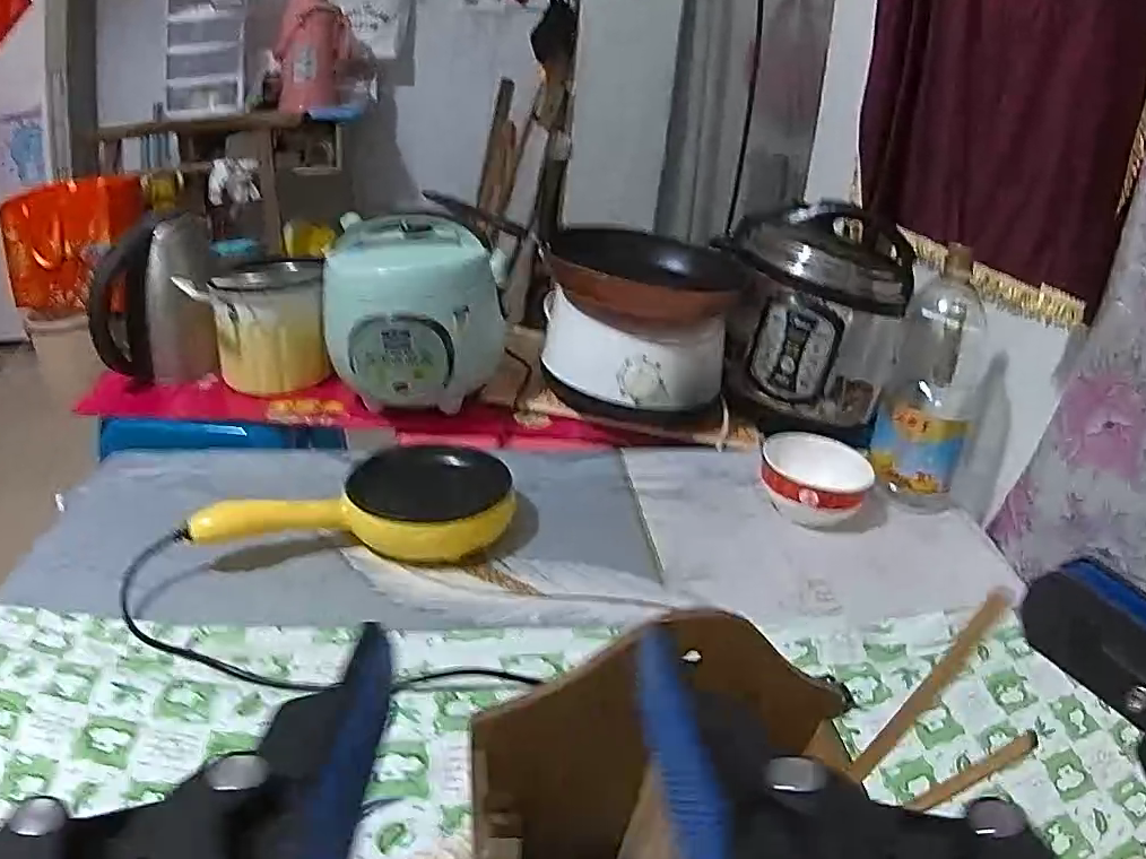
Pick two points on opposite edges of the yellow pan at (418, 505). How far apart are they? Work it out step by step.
Actual size: about 26.1 cm
Edges: (210, 504), (515, 504)
Apparent size = 515 - 210 = 305 px
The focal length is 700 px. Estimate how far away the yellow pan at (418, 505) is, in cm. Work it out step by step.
Depth = focal length * actual size / apparent size = 700 * 26.1 / 305 = 59.9 cm
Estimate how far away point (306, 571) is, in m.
0.548
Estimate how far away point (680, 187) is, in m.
2.080
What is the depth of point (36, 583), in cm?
49.4
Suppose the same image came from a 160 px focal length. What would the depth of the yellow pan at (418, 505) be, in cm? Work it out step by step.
Depth = focal length * actual size / apparent size = 160 * 26.1 / 305 = 13.7 cm
